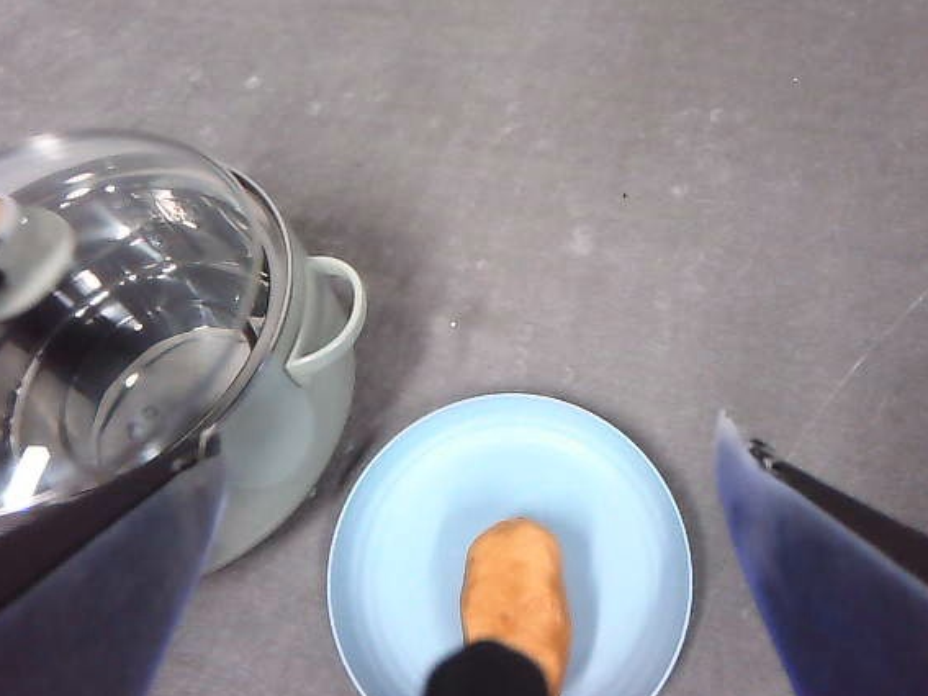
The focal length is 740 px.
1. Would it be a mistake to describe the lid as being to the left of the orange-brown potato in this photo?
no
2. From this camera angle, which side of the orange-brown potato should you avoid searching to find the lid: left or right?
right
